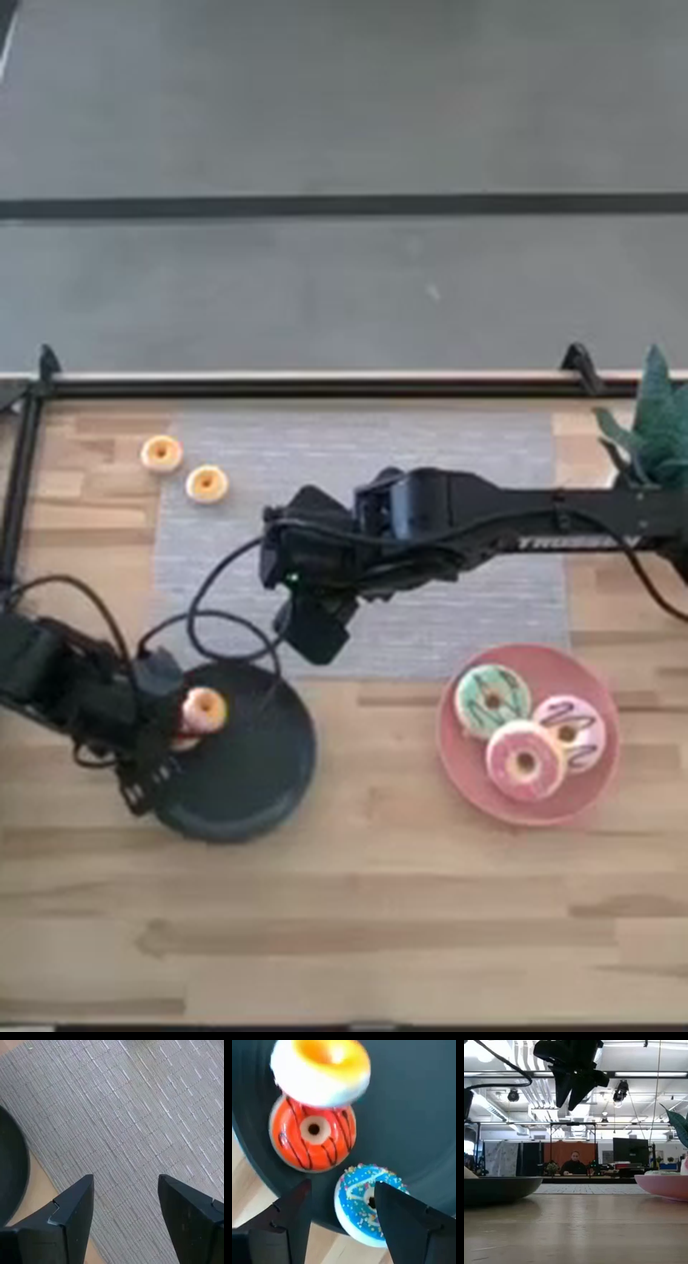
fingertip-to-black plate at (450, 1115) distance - 5.1 in
